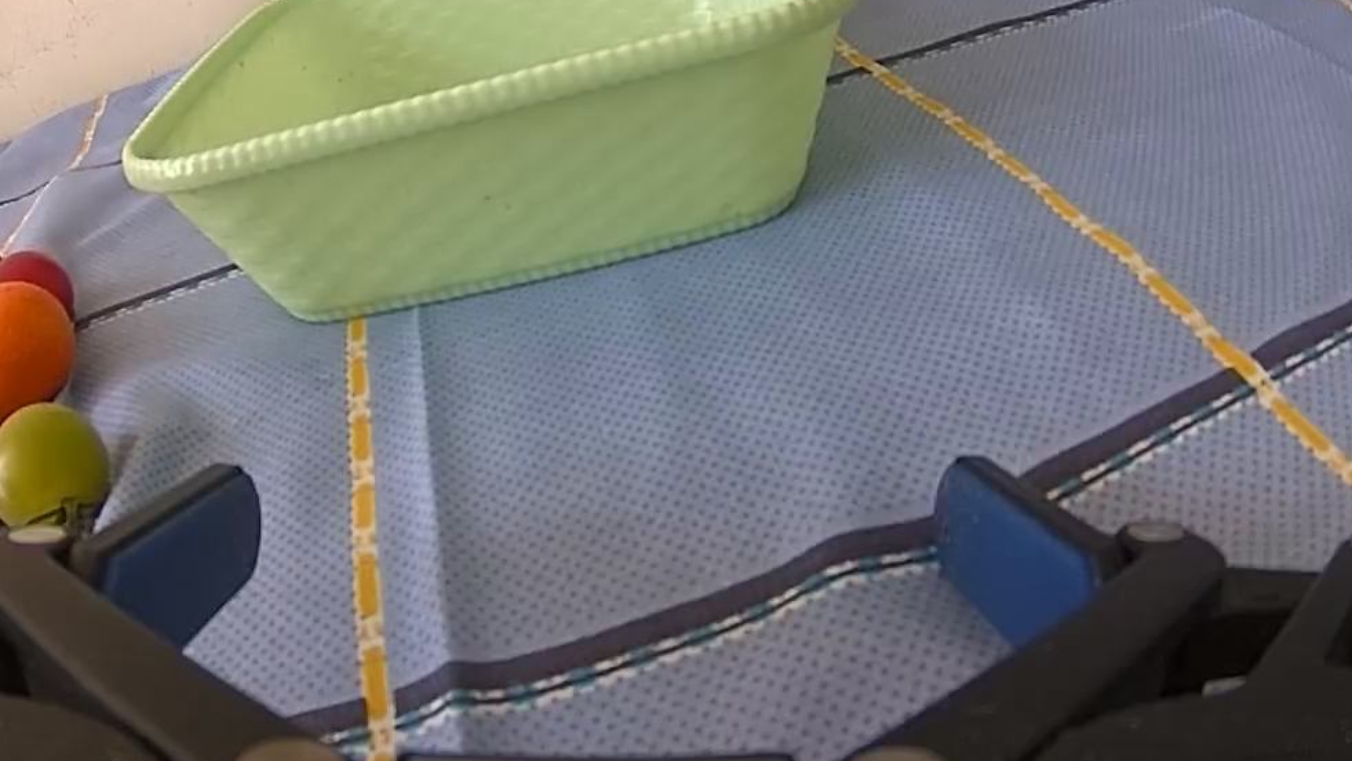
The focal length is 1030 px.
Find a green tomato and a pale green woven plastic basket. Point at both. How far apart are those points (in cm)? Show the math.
Green tomato: pixel (47, 473), depth ~ 18.4 cm
Pale green woven plastic basket: pixel (598, 80), depth ~ 20.1 cm
Offset across the image ~ 13.7 cm
Depth offset = 20.1 - 18.4 = 1.7 cm
Total distance = sqrt(offset across the image**2 + depth offset**2) = sqrt(13.7**2 + 1.7**2) = 13.8 cm
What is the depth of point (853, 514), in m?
0.154
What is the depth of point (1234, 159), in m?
0.206
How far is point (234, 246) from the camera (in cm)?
22.5
